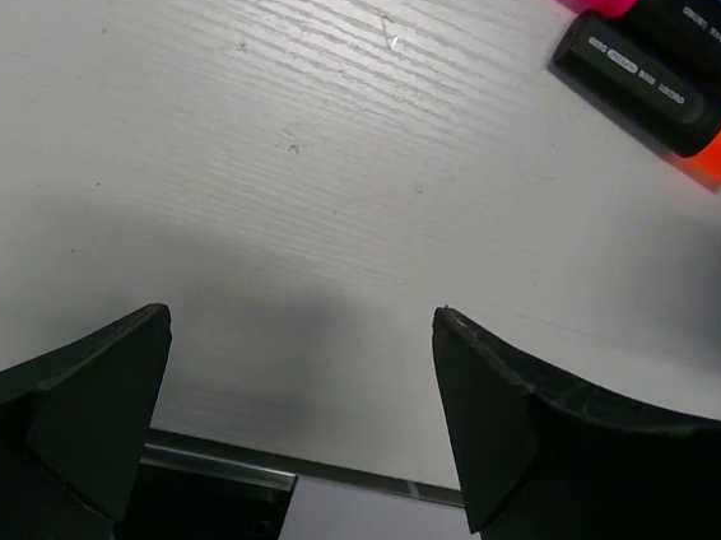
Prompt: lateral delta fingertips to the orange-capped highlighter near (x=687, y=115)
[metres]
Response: Right by 0.155 metres.

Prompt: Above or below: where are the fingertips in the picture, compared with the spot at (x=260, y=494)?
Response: Above.

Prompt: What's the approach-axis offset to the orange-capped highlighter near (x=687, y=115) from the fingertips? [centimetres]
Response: 9.2 centimetres.

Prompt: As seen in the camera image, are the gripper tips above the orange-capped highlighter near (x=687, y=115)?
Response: No.

